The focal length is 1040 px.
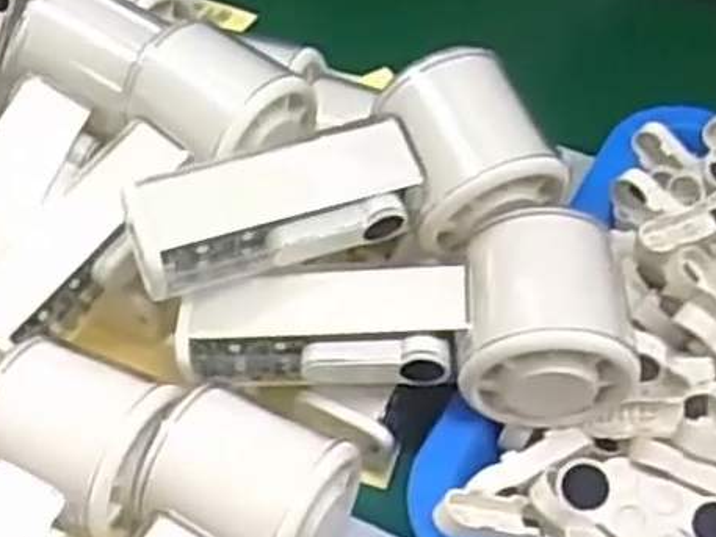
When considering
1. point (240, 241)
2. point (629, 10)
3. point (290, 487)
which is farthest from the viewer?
point (629, 10)

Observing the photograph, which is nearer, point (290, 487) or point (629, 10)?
point (290, 487)

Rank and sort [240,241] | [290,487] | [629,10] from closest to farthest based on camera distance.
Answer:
[290,487] → [240,241] → [629,10]

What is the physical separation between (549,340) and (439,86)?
0.099 metres

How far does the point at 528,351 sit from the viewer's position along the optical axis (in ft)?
1.094

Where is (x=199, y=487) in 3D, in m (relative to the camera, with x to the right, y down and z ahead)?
(-0.050, 0.069, 0.323)

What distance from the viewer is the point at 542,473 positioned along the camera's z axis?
354 mm

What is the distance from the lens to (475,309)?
1.138 feet

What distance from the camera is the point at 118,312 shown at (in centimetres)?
40.4

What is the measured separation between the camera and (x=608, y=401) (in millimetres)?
353

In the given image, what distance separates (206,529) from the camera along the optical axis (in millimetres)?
322

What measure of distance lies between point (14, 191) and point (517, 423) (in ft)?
0.720

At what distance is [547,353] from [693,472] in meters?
0.071

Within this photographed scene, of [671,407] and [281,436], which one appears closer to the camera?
[281,436]

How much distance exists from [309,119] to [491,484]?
0.158m

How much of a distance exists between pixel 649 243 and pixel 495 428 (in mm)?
99

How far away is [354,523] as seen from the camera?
36.9 centimetres

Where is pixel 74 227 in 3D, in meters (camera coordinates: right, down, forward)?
(-0.117, -0.017, 0.426)

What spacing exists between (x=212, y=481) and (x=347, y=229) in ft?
0.323

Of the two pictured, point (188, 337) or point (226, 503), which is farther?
point (188, 337)

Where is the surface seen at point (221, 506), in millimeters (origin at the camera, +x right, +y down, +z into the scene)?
(-42, 74, 320)

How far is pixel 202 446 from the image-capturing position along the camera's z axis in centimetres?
32.7

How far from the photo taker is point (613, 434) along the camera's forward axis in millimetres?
376
